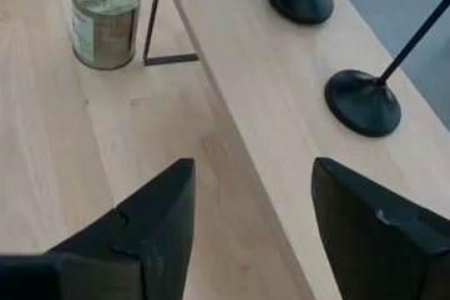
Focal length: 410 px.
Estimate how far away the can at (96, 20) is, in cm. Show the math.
Actual span: about 7.0 cm
Opposite edges: (72, 20), (137, 20)
Span in pixels = 137 - 72 = 65 px
Distance = focal length * actual span / span in pixels = 410 * 7.0 / 65 = 44.2 cm
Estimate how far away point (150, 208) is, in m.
0.07
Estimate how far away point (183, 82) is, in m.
0.52
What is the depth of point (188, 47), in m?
0.56
